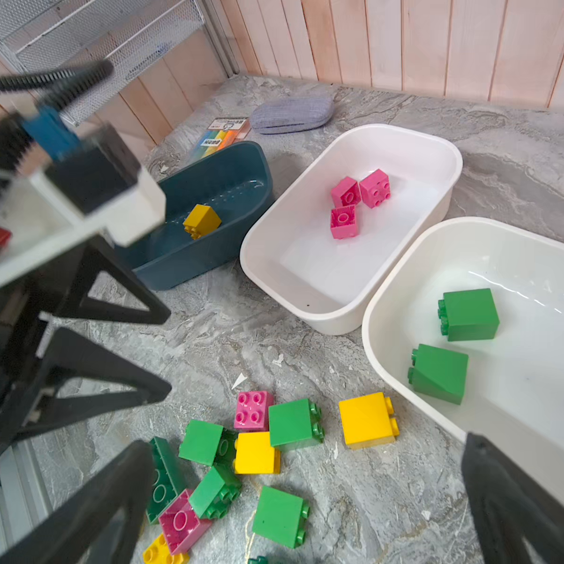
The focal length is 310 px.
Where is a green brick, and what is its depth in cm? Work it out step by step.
Location: (282, 512)
Edge pixels: (257, 510), (304, 525)
Size in pixels = sqrt((304 - 257)^2 + (525 - 510)^2) = 49 px
Physical size ≈ 4.1 cm
Distance from the camera = focal length * physical size / size in pixels = 310 * 4.1 / 49 = 25.9 cm
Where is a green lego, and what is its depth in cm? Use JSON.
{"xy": [467, 312], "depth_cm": 27.1}
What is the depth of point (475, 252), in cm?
29.8
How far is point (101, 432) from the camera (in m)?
0.368
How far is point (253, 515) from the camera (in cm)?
27.6
